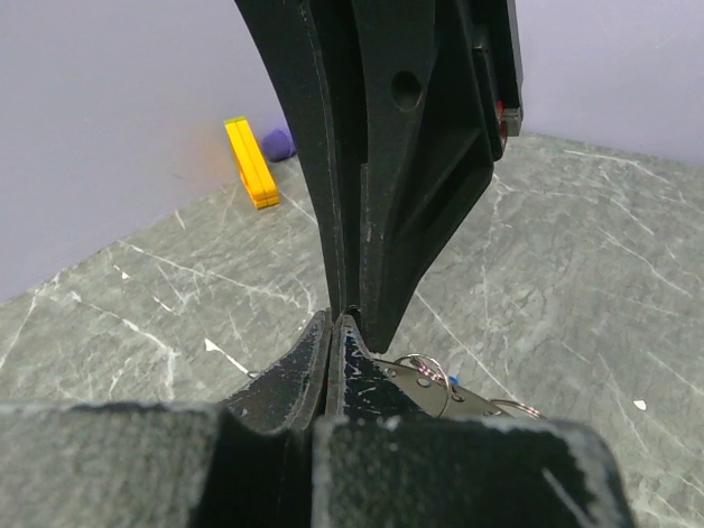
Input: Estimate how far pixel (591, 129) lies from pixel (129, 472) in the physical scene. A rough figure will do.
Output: Roughly 33 in.
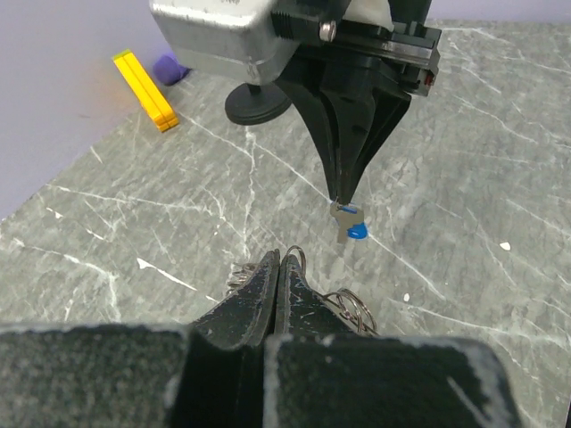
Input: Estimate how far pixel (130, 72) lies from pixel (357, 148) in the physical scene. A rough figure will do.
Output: Roughly 21 in.
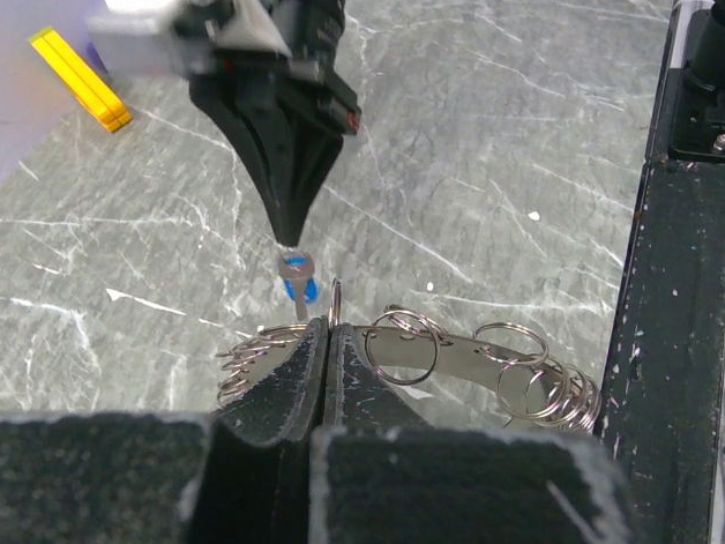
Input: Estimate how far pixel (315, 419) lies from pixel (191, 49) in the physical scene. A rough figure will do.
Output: Roughly 7 in.
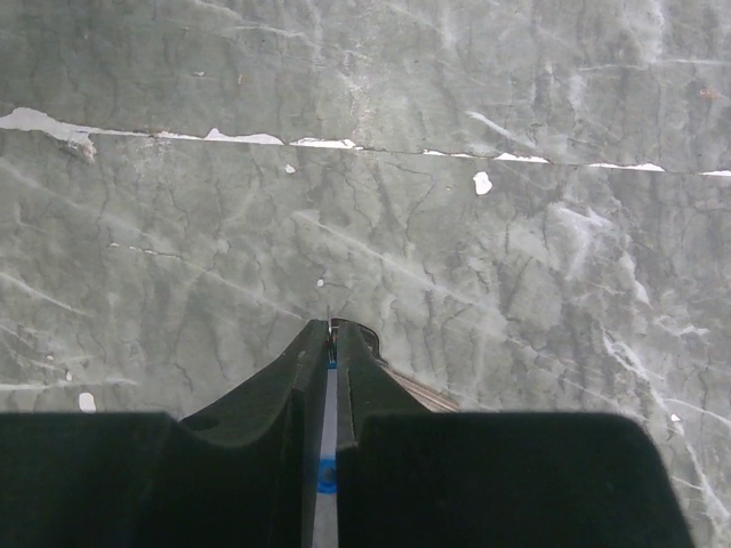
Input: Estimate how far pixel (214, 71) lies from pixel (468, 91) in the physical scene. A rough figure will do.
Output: Roughly 3 in.
